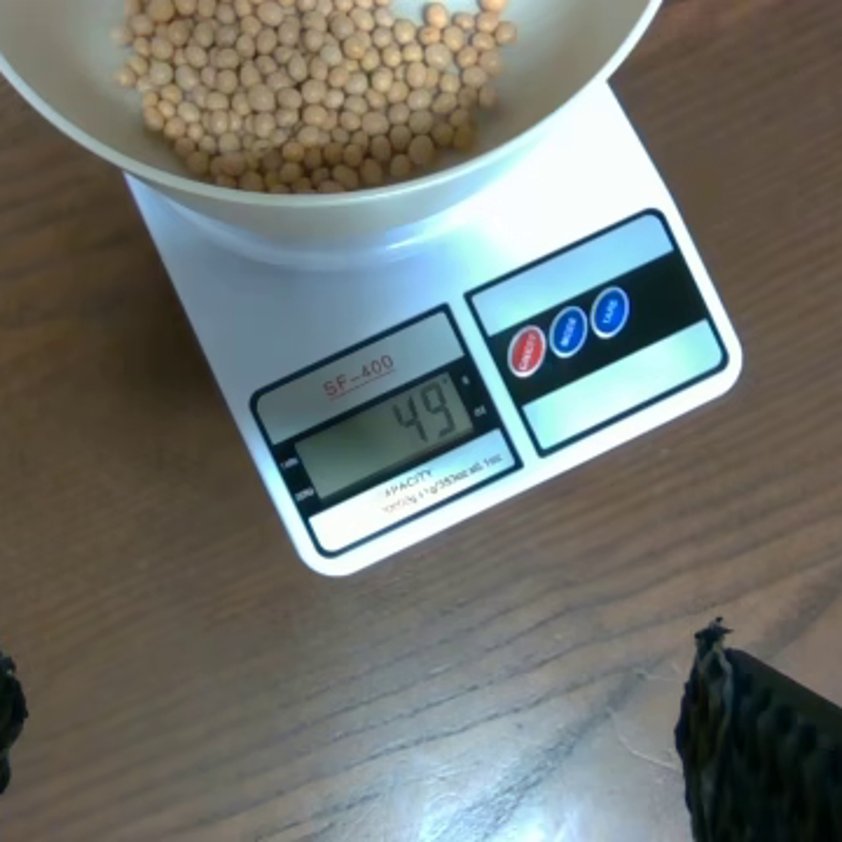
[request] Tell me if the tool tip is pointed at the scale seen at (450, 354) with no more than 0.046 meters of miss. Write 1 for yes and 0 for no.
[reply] 1
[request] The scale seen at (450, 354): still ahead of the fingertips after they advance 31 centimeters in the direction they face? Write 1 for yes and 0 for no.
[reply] 0
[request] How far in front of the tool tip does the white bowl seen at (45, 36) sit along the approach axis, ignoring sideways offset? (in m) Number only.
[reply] 0.144
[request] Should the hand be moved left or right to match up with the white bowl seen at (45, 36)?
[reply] left
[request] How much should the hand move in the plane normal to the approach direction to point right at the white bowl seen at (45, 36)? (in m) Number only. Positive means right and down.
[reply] -0.078, -0.076
